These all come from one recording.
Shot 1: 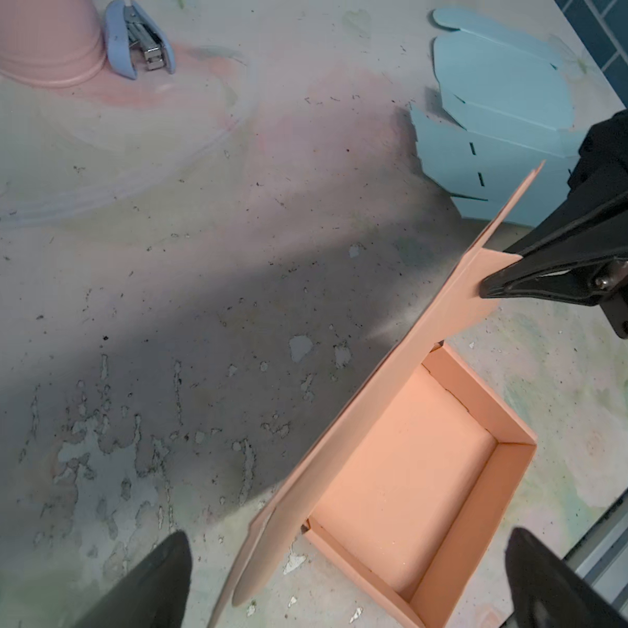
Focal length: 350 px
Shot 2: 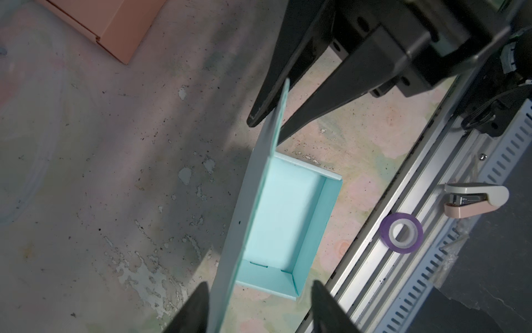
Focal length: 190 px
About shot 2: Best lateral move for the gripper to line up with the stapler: right.
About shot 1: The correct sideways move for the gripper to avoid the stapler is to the right.
